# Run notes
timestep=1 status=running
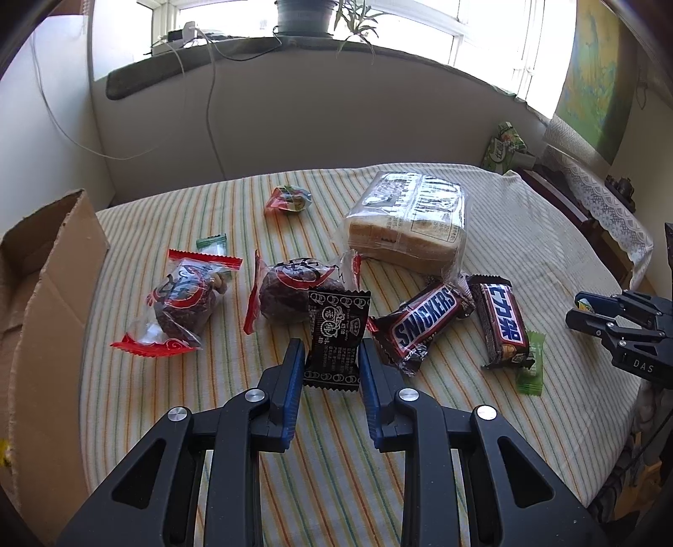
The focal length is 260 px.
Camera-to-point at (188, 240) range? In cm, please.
18.9
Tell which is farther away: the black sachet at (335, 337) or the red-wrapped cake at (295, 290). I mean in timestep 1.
red-wrapped cake
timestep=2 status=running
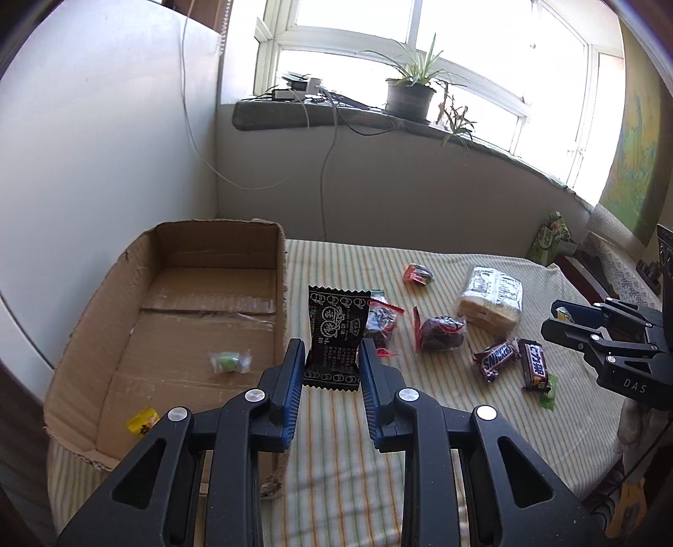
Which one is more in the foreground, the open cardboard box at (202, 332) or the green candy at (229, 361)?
green candy
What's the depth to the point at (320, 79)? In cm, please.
53.1
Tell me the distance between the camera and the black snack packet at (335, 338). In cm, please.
11.0
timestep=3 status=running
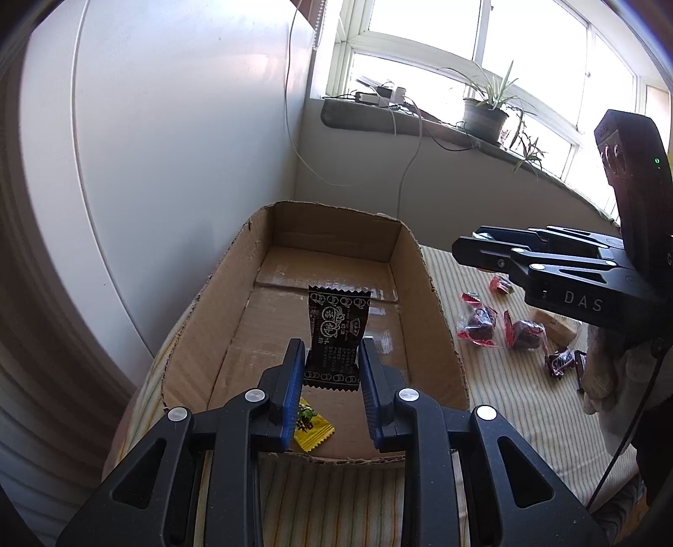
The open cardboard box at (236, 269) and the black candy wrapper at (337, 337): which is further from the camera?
open cardboard box
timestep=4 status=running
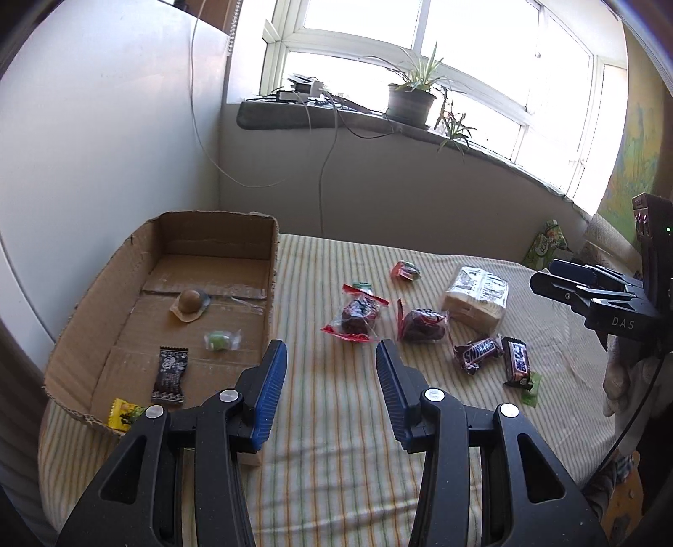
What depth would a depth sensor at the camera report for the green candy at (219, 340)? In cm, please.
20.8
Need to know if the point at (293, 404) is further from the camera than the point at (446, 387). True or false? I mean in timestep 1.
false
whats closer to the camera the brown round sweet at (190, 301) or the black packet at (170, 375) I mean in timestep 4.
black packet
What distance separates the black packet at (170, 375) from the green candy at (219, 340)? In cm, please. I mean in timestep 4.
5.5
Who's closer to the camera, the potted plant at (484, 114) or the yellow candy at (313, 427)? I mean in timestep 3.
yellow candy
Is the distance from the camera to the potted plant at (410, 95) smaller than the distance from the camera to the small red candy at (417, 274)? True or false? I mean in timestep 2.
false
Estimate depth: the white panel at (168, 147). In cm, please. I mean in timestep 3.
16.6
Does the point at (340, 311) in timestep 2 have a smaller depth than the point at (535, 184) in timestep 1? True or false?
true
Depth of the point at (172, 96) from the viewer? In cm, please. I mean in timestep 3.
14.1
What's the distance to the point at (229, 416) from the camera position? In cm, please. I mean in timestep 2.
6.6
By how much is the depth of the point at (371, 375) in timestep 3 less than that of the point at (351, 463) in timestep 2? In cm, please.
6.3
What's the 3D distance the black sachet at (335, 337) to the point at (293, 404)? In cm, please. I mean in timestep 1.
3.7
